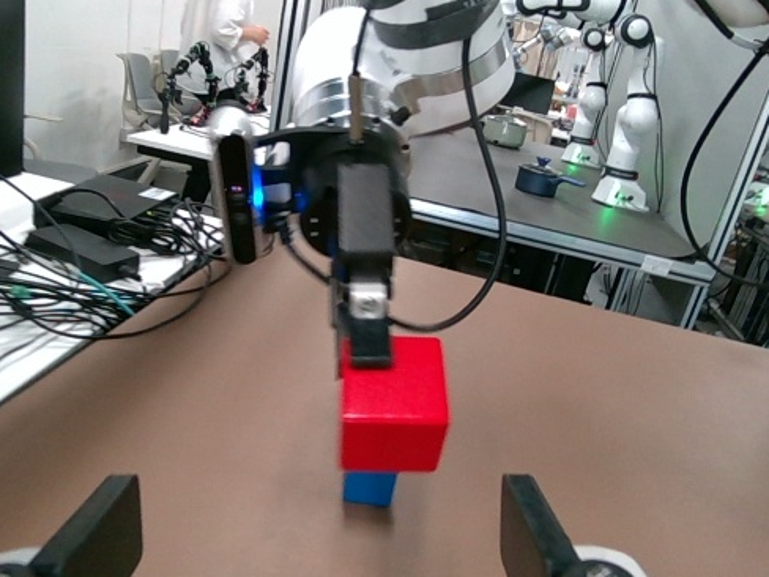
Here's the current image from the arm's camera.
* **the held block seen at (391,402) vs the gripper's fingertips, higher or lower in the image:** higher
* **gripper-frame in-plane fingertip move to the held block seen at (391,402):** 3cm right and 5cm down
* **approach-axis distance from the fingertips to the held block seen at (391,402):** 21cm
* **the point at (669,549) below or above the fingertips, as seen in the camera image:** below
